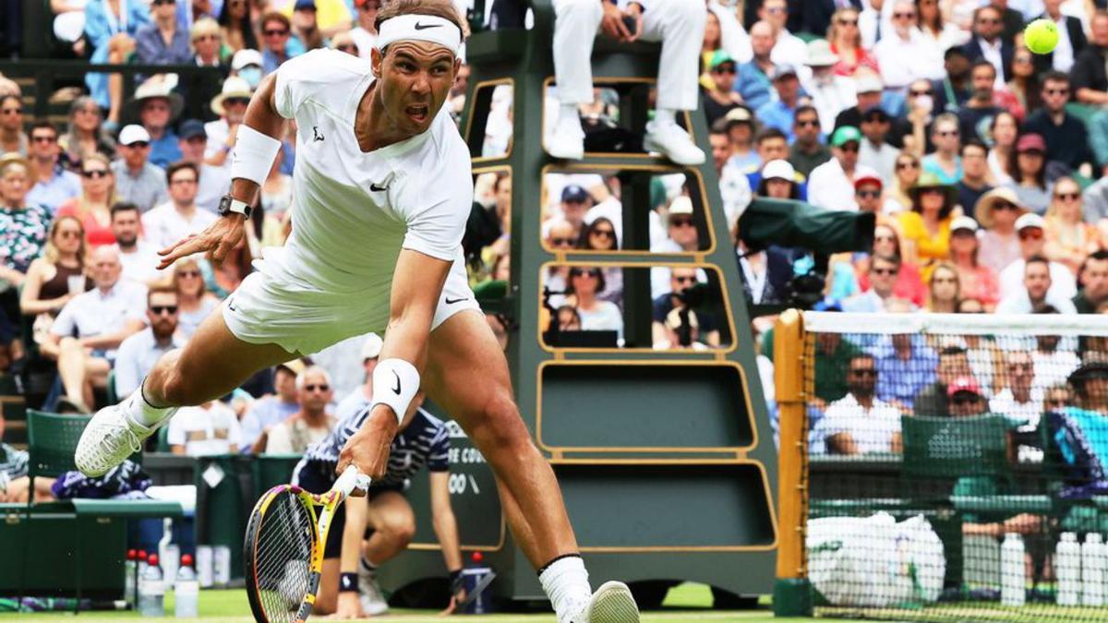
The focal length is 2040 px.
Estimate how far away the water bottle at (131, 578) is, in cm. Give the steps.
Opposite edges: (131, 550), (131, 608)
Physical span ≈ 35.7 cm
Span in the image = 608 - 550 = 58 px
Depth = focal length * physical span / span in the image = 2040 * 35.7 / 58 = 1255.7 cm
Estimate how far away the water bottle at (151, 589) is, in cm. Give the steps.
Opposite edges: (151, 554), (151, 616)
Physical span ≈ 35.5 cm
Span in the image = 616 - 554 = 62 px
Depth = focal length * physical span / span in the image = 2040 * 35.5 / 62 = 1168.1 cm
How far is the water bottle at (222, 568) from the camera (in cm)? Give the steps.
Opposite edges: (222, 545), (222, 587)
Physical span ≈ 28.3 cm
Span in the image = 587 - 545 = 42 px
Depth = focal length * physical span / span in the image = 2040 * 28.3 / 42 = 1374.6 cm
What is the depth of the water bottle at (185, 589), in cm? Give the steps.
Opposite edges: (186, 554), (186, 617)
Physical span ≈ 35.0 cm
Span in the image = 617 - 554 = 63 px
Depth = focal length * physical span / span in the image = 2040 * 35.0 / 63 = 1133.3 cm
